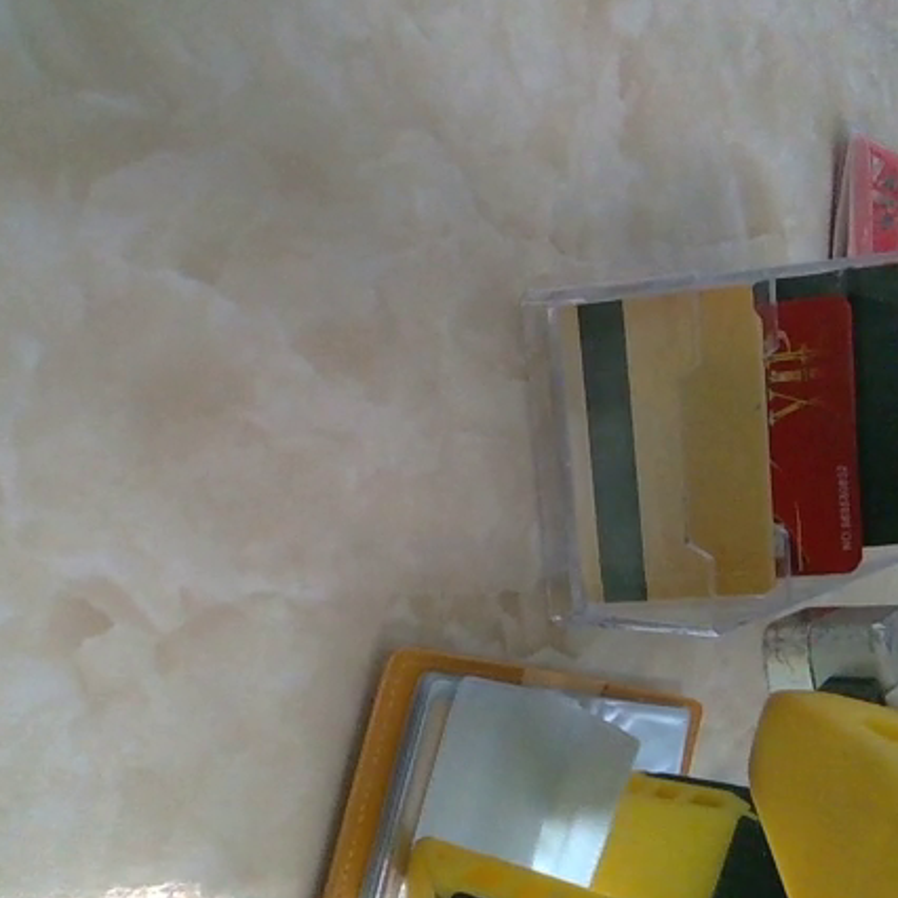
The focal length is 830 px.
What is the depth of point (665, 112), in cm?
29.4
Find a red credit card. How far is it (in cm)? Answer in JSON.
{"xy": [812, 376], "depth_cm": 25.3}
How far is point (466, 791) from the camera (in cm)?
22.7
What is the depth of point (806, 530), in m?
0.259
